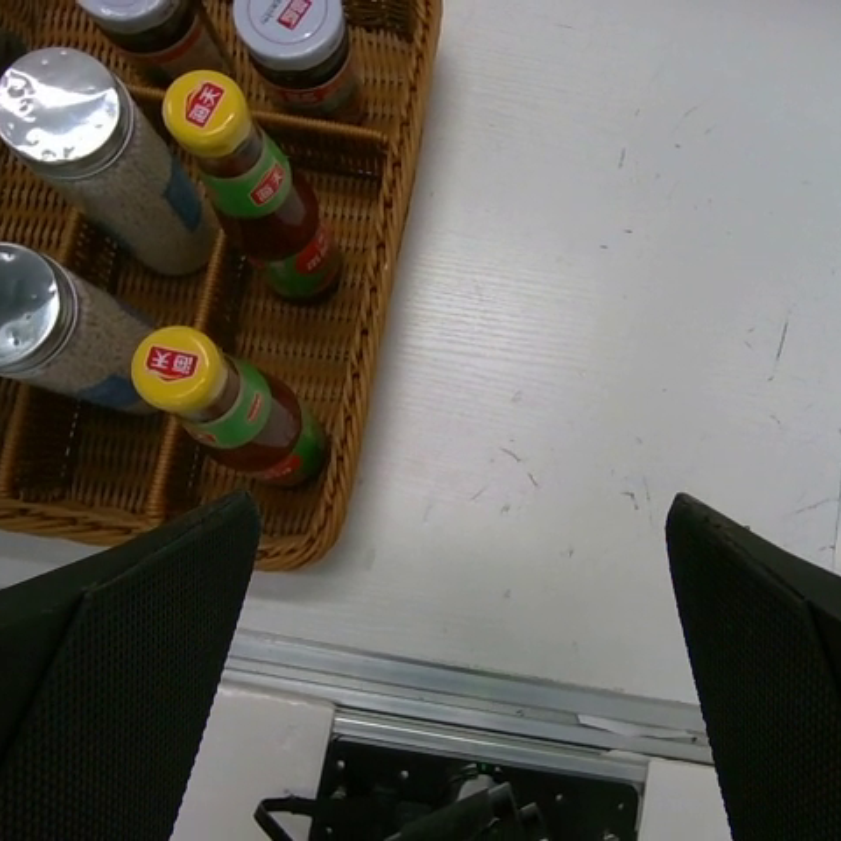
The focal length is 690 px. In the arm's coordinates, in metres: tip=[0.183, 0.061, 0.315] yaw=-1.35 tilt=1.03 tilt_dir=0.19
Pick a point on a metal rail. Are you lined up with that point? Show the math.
Metal rail: at (612, 705)
Spot straight below the gripper: (454, 520)
Gap right in the image ≈ 0.105 m
Gap up in the image ≈ -0.119 m
Image right, in the arm's axes = (cos(yaw), sin(yaw)) = (cos(-1.35), sin(-1.35)) = (0.219, -0.976)
Image up, in the arm's axes = (-sin(yaw), cos(yaw)) = (0.976, 0.219)
Move = gap right * image right + gap up * image up = 0.105 * (0.219, -0.976) + (-0.119) * (0.976, 0.219) = (-0.093, -0.129) m
Goal = tip + move = (0.183, 0.061) + (-0.093, -0.129) = (0.090, -0.068) m
Length of the move = sqrt((-0.093)^2 + (-0.129)^2) = 0.159 m
Lined up (within 0.02 m)? 0.159 >= 0.02, so no
